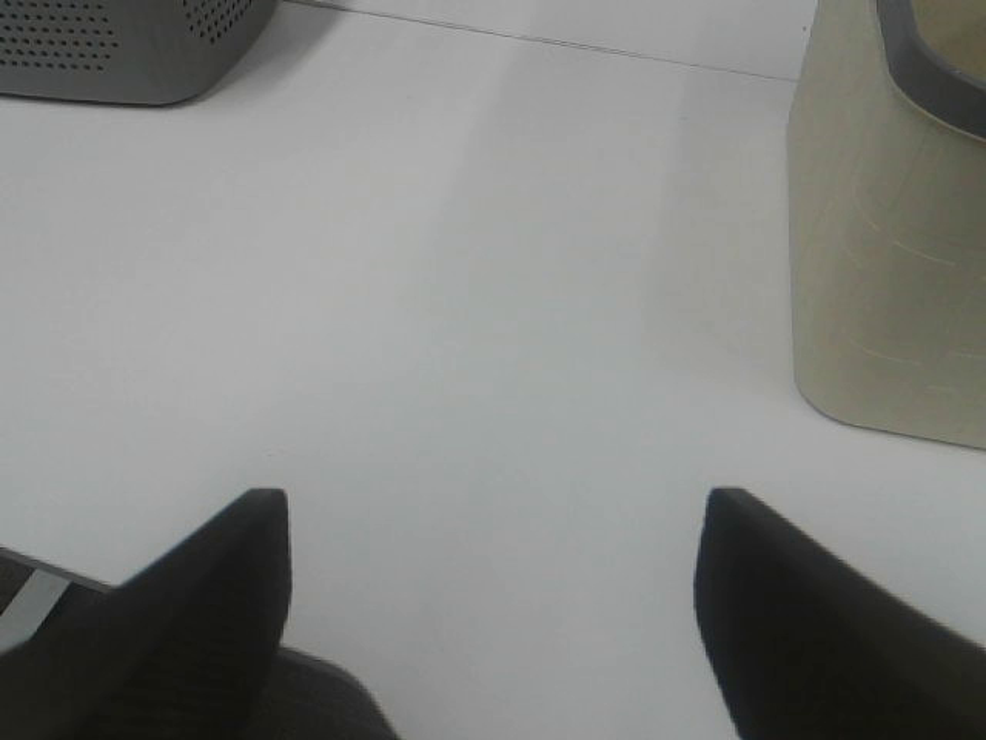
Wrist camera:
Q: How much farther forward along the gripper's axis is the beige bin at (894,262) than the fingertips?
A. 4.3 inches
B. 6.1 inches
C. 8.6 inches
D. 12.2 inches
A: C
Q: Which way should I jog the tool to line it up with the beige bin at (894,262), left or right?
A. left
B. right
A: B
